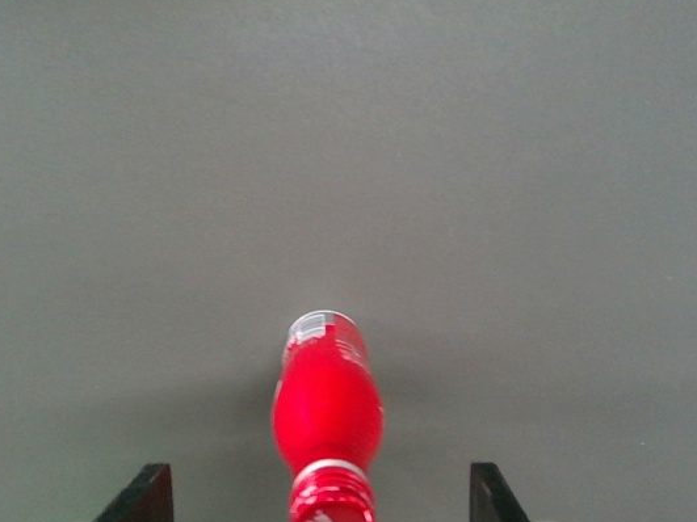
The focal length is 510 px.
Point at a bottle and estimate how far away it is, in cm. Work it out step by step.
Location: (328, 408)
Endpoints: (274, 437), (380, 437)
Apparent size = 380 - 274 = 106 px
Real size ≈ 4.7 cm
Distance = focal length × real size / apparent size = 510 × 4.7 / 106 = 22.6 cm
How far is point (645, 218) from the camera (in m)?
0.337
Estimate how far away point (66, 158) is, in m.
0.299
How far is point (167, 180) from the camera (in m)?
0.307
